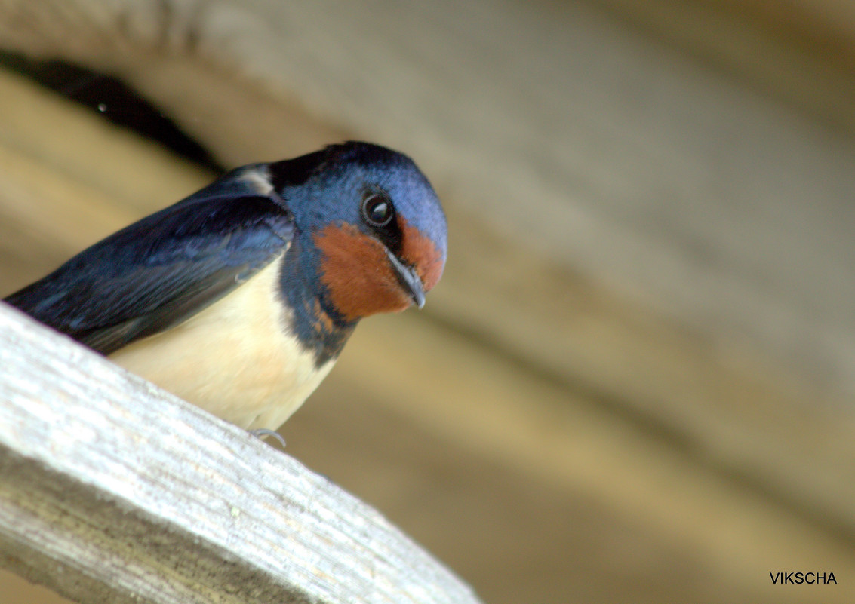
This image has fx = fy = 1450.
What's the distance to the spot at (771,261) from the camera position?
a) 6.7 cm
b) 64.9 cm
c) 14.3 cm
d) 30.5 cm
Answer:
d
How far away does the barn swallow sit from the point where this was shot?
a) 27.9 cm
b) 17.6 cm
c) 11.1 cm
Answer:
a
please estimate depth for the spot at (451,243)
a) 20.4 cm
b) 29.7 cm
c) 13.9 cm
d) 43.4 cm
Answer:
b
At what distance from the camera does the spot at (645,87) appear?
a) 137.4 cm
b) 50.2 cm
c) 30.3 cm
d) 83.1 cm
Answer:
c
